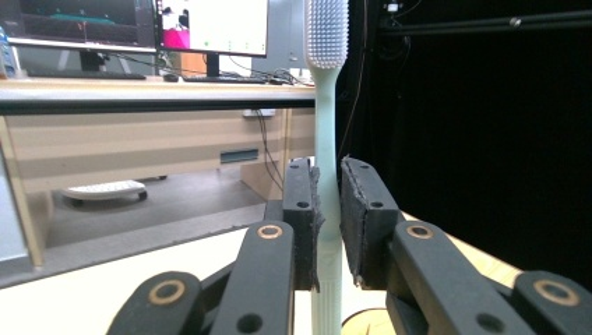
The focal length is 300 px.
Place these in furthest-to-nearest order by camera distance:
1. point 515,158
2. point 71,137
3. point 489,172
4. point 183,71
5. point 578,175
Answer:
point 183,71, point 71,137, point 489,172, point 515,158, point 578,175

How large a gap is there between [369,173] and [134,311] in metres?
0.07

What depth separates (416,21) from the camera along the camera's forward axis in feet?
4.06

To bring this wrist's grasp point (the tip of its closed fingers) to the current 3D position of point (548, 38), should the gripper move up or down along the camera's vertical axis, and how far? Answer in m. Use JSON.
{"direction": "up", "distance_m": 0.388}

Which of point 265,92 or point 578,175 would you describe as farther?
point 265,92

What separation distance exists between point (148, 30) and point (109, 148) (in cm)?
66.7

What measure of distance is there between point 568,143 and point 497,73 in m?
0.30

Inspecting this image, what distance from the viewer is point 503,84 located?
3.307ft

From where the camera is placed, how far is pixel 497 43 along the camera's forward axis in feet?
3.28

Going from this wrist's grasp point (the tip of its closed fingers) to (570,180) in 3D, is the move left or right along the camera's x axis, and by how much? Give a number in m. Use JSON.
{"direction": "right", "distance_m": 0.801}

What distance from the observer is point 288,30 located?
10.069 feet

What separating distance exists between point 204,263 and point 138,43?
1.51 meters

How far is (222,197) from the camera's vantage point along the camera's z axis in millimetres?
1986

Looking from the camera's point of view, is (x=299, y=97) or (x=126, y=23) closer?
(x=299, y=97)

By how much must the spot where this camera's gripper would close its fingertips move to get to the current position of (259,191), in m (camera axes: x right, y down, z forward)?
(-0.259, 0.155, 1.918)

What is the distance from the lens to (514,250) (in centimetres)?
104.1

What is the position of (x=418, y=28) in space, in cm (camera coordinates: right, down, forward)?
(49.3, -56.2, 121.7)

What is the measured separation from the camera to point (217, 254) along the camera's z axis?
41.7 cm

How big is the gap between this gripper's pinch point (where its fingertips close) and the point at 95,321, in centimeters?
31.7

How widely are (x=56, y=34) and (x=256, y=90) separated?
928 mm

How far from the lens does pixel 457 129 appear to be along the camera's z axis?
1.18m

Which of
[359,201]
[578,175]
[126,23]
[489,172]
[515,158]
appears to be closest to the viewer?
[359,201]

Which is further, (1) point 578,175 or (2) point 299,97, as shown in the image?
(2) point 299,97

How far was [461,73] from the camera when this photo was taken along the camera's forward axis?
3.701 ft

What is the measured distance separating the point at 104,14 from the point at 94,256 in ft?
3.68

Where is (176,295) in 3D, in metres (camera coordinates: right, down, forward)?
(-0.022, 0.023, 0.055)

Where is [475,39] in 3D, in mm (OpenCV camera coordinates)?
(631, -451, 1059)
